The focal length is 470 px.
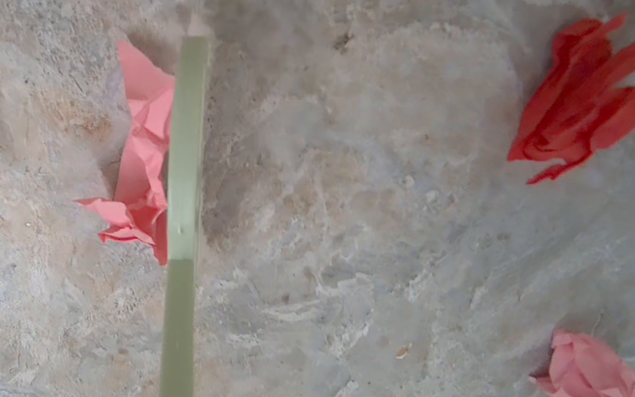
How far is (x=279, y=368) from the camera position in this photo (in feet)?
0.92

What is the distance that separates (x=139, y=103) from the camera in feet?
0.60

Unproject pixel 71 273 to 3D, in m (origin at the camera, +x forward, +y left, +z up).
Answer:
(0.207, 0.121, -0.035)

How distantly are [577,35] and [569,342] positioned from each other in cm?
17.0

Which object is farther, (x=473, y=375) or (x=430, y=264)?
(x=473, y=375)

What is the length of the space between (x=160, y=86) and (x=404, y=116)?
0.12 meters

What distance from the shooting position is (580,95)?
0.878 feet

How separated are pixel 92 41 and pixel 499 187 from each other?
0.728ft

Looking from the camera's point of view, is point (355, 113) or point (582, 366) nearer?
point (355, 113)

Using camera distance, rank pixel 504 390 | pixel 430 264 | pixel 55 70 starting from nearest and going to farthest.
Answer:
pixel 55 70
pixel 430 264
pixel 504 390

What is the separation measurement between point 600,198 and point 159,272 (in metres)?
0.25

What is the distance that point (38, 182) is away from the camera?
0.19 meters

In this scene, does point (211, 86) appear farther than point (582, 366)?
No

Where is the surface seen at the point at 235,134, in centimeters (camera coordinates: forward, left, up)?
(22.0, 3.9, 2.8)

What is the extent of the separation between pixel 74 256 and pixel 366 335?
176mm

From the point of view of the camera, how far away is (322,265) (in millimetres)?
266

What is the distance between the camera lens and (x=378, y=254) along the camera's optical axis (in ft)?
0.91

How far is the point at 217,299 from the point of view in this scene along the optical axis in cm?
24.6

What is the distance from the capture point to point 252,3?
0.672ft

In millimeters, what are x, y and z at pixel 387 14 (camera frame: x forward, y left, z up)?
(233, -26, 75)

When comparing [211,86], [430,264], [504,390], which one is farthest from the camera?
[504,390]

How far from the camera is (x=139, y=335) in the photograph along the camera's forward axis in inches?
9.21

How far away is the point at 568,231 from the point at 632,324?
0.312ft
